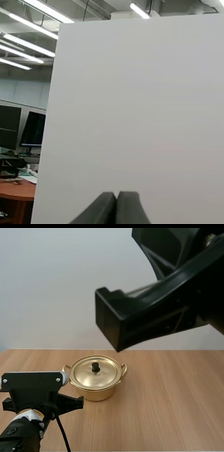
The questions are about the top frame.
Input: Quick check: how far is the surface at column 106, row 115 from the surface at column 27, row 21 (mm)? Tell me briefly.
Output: The distance is about 3761 millimeters.
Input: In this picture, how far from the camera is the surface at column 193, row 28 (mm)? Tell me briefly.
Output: 672 millimeters.
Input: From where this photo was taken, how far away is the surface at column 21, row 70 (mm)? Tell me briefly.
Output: It's 4913 millimeters away.
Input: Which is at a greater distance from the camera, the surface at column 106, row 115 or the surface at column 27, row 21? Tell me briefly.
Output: The surface at column 27, row 21 is more distant.
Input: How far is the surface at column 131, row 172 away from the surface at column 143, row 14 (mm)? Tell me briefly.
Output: It comes to 2734 millimeters.
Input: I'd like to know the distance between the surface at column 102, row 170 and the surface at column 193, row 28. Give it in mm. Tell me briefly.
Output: roughly 378 millimeters
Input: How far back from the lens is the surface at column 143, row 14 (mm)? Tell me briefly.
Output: 3194 millimeters.
